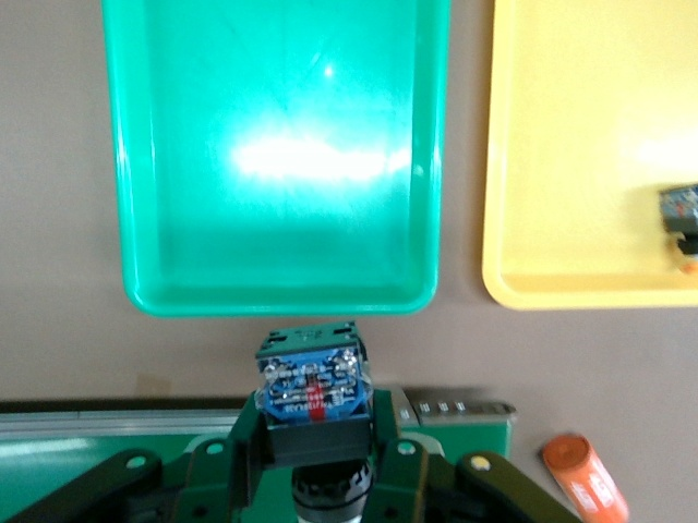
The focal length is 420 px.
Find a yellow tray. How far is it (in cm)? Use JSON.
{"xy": [579, 163], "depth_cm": 36.8}
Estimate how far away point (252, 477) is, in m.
0.129
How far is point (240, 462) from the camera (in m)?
0.121
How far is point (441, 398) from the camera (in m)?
0.397
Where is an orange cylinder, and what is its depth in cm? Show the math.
Pixel: (586, 478)
Endpoints: (566, 496), (606, 468)
Size in the image = √((606 - 566)² + (496 - 468)²) = 49 px
Actual size ≈ 4.5 cm
Distance = focal length · actual size / size in the image = 420 · 4.5 / 49 = 38.6 cm
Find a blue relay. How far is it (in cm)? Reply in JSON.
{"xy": [310, 375], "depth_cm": 13.9}
